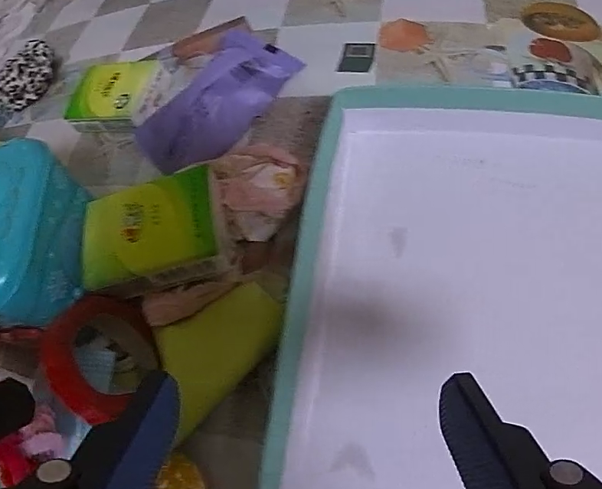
line length the spot at (405, 455) to the spot at (532, 107) (inches): 7
depth reading for the spot at (53, 276) (inches): 7
shallower of the spot at (289, 125) and the spot at (532, 107): spot at (532, 107)
Euclidean distance the spot at (289, 125) to the spot at (489, 360) (inches): 6
the spot at (53, 276)–the spot at (92, 76) distance (inches): 7
the spot at (338, 421) distance to camera (inches): 7
the spot at (92, 76) compared to the spot at (405, 455), nearer: spot at (405, 455)
